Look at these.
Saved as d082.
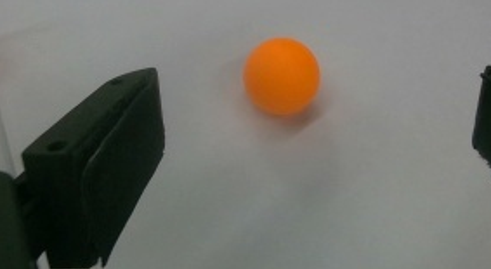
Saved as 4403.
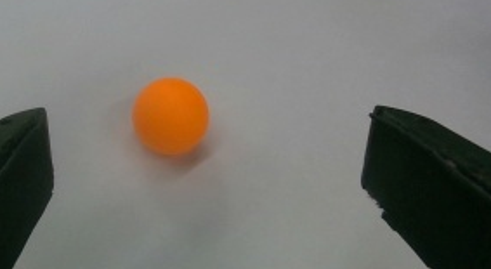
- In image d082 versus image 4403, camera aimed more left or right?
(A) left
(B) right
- (A)
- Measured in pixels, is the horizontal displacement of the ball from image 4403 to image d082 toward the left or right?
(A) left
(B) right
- (B)
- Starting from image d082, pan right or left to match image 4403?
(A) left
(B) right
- (B)
